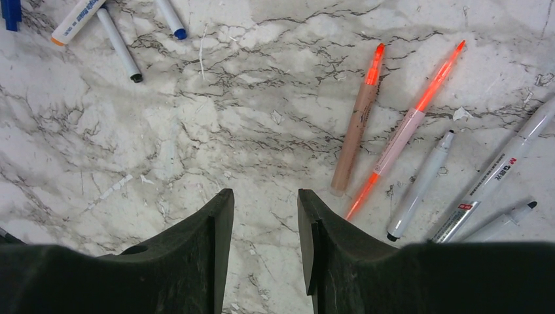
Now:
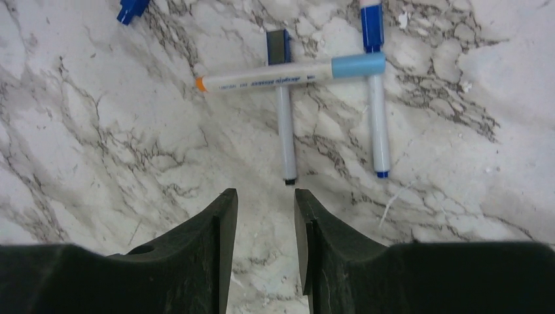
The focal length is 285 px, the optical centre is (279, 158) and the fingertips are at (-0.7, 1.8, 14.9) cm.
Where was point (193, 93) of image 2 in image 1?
[67, 55]
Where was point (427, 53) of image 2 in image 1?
out of view
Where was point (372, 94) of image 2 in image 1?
out of view
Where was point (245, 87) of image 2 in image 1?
[77, 25]
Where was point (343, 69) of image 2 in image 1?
out of view
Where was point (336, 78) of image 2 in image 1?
out of view
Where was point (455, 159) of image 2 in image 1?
out of view
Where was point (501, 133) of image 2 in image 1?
out of view
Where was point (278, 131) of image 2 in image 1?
[114, 47]
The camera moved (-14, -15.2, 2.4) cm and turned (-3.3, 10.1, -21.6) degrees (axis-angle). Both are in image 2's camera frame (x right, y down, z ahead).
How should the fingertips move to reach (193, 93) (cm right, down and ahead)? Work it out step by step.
Same point in image 1: (67, 55)
Lens distortion: small
With the camera's turn undone = (67, 55) rotated by (3.3, -10.1, 21.6) degrees = (39, -77)
Parallax in y = -77 − 93 = -170 px
Pixels from centre = -77 − 158 = -235 px
Depth = (focal length × move down − pixels from centre × move ahead) ÷ parallax = (285 × (-15.2) − (-235) × 2.4) ÷ (-170) = (-4332 − (-564)) ÷ (-170) = -3768 ÷ (-170) = 22.2 cm
Right of the camera ≈ -6.8 cm
Down from the camera ≈ -5.2 cm
Offset = (right, down, depth) − fingertips = (-6.8, -5.2, 22.2) − (-0.7, 1.8, 14.9) = (-6.1, -7.0, 7.3) cm
Between the fingers? no
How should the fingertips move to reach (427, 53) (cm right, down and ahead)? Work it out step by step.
Same point in image 1: out of view, so can't triangulate
Depth by eye ≈ 17.2 cm
Right of the camera ≈ 9.1 cm
Down from the camera ≈ -6.5 cm
Offset = (right, down, depth) − fingertips = (9.1, -6.5, 17.2) − (-0.7, 1.8, 14.9) = (9.8, -8.3, 2.3) cm
Between the fingers? no
